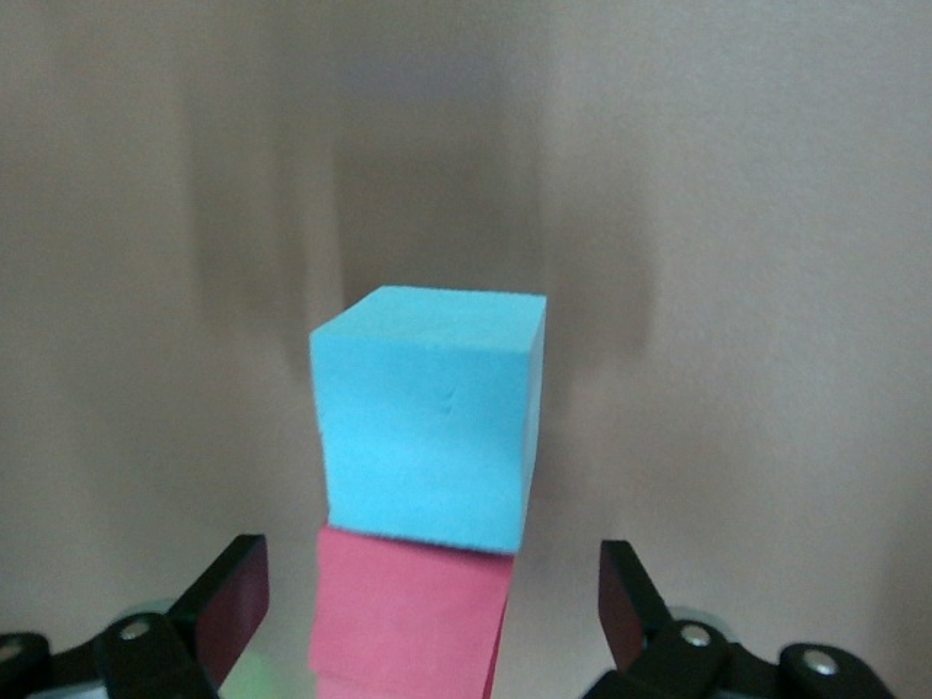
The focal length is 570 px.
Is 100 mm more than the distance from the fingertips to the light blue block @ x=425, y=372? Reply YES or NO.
YES.

